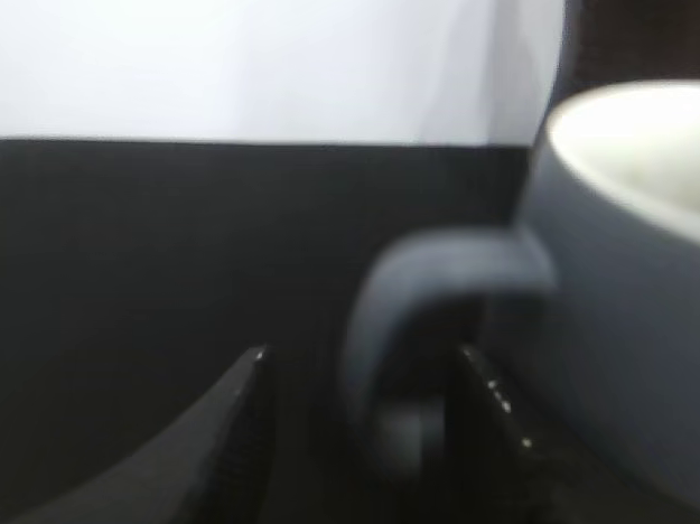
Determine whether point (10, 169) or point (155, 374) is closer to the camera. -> point (155, 374)
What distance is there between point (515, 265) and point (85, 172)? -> 0.243 meters
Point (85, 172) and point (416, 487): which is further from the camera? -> point (85, 172)
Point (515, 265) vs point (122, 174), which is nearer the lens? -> point (515, 265)
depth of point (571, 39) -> 0.193 meters
